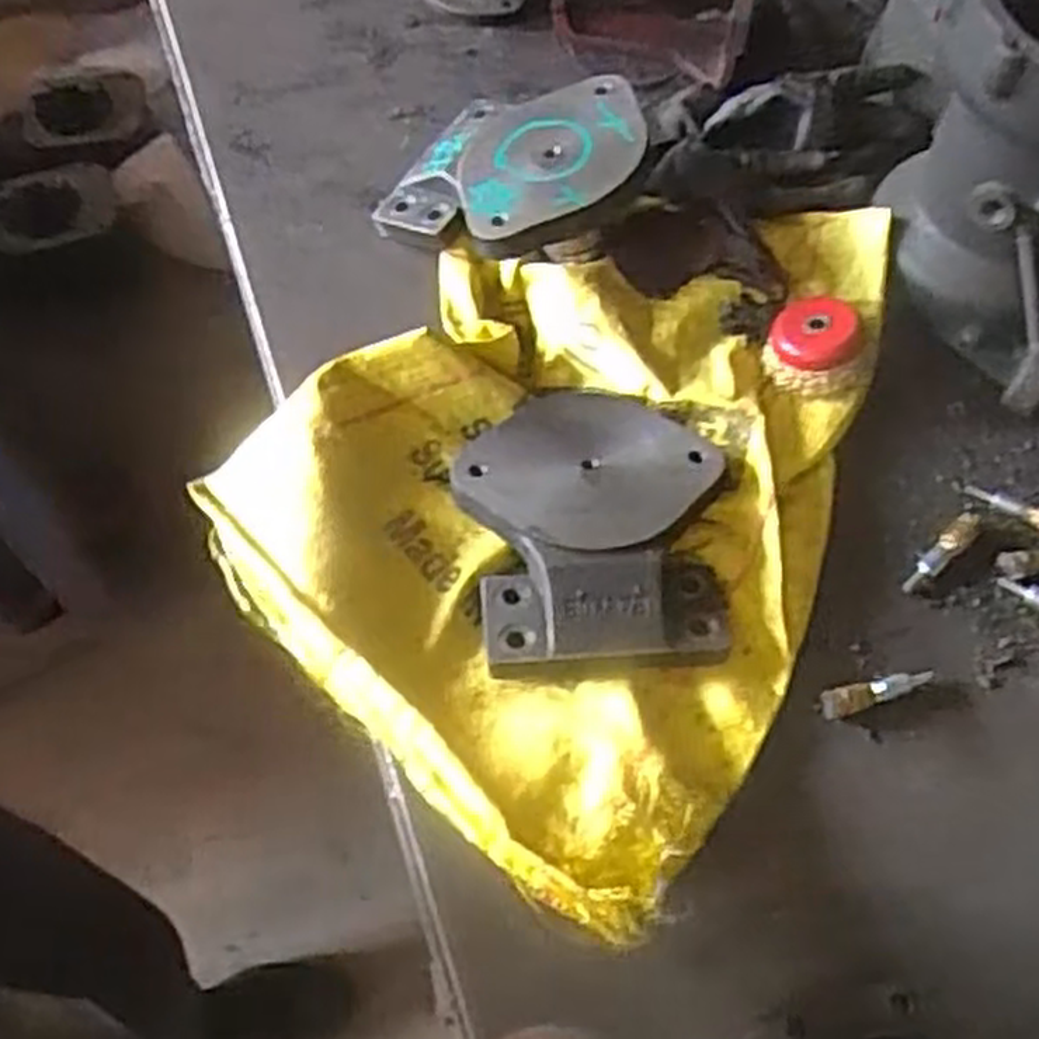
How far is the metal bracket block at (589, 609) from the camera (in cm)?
63.3
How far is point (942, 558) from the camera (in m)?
0.678
